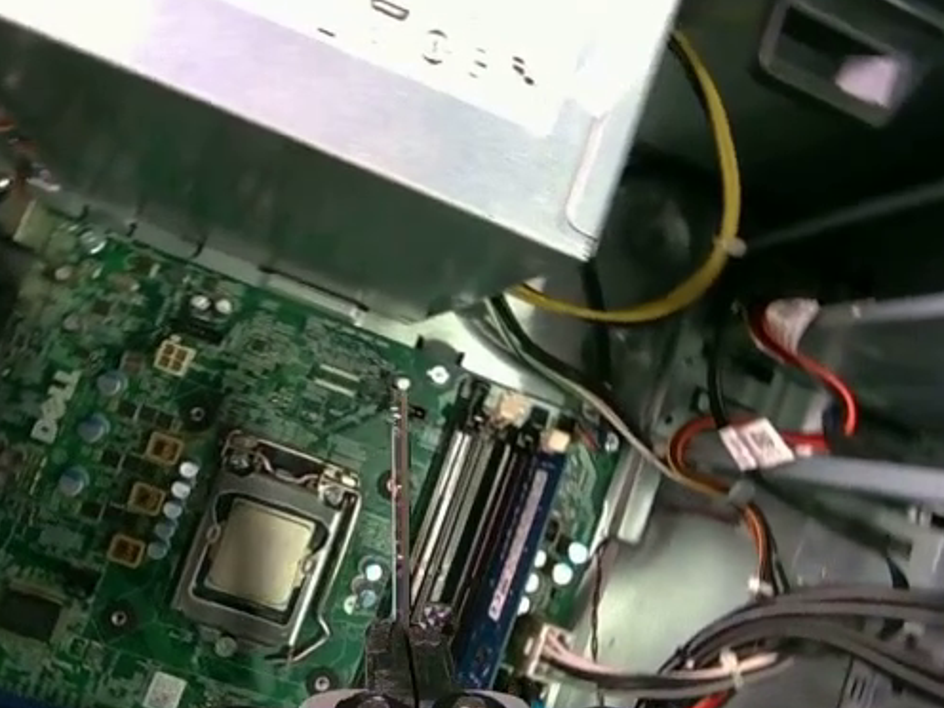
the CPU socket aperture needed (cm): 5.1
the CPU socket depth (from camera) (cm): 26.3
